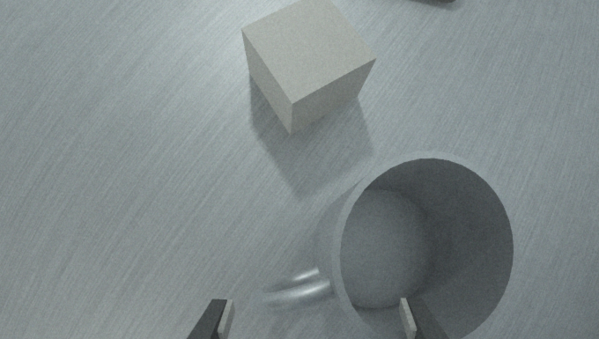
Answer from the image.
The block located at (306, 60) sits seven inches from the camera.
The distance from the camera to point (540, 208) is nine inches.
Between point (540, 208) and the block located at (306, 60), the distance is eight inches.
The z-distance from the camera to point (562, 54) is ten inches.
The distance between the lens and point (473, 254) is six inches.
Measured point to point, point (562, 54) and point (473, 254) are nine inches apart.
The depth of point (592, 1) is eleven inches.
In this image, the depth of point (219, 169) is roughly eight inches.
